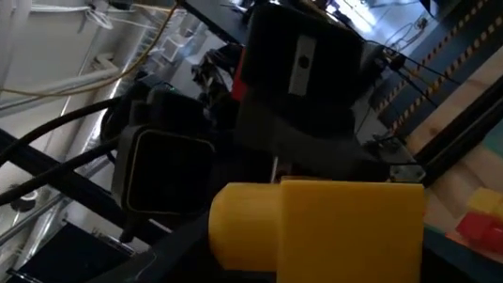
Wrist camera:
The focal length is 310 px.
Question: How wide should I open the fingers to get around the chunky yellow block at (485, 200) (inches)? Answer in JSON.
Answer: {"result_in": 1.4}

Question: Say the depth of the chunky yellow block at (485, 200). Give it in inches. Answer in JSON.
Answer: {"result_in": 15.1}

